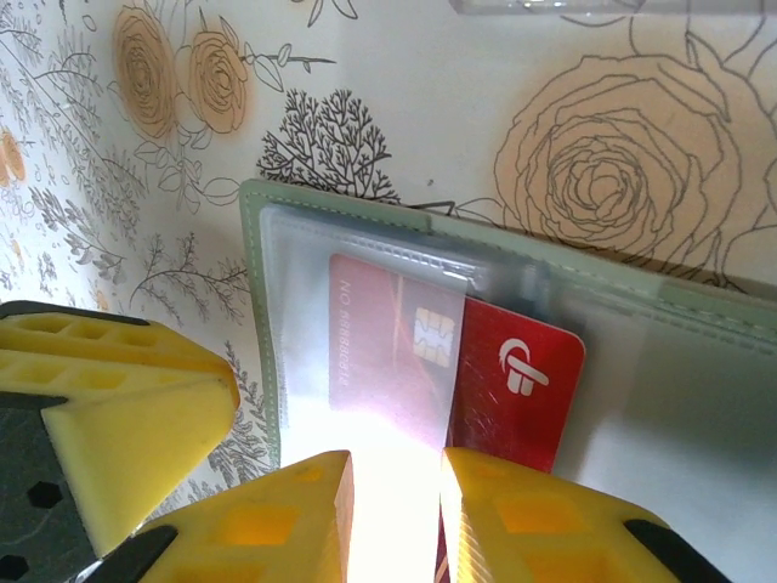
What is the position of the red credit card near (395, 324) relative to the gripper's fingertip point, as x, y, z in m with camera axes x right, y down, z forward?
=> [-0.001, -0.029, 0.002]
